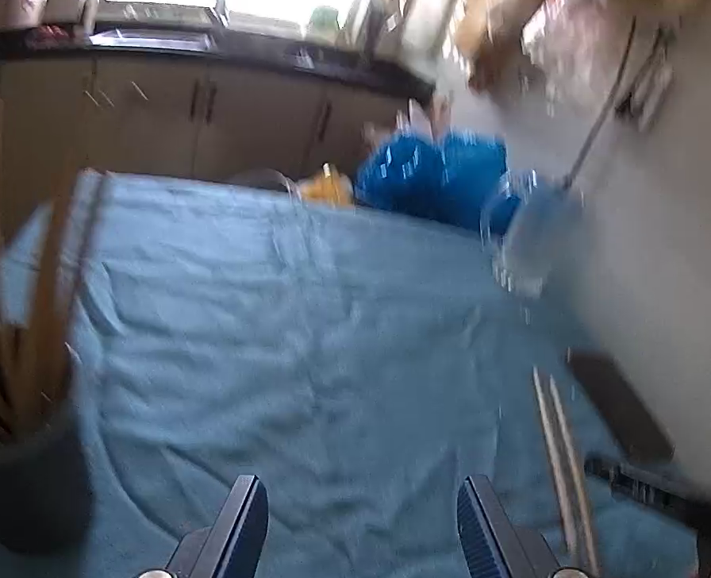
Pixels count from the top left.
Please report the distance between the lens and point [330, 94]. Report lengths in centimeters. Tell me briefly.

Relative to the camera, point [330, 94] sits at a depth of 148.0 cm.

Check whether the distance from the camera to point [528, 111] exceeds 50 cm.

yes

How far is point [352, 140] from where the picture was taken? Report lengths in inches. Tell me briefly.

The distance between the lens and point [352, 140] is 62.0 in.

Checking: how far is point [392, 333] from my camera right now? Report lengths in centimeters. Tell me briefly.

Measured from the camera, point [392, 333] is 47.2 cm away.

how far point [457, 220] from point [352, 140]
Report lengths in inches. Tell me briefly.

The segment joining point [457, 220] and point [352, 140] has a length of 31.5 in.

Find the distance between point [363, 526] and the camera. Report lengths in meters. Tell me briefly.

The camera sees point [363, 526] at a depth of 0.282 m.

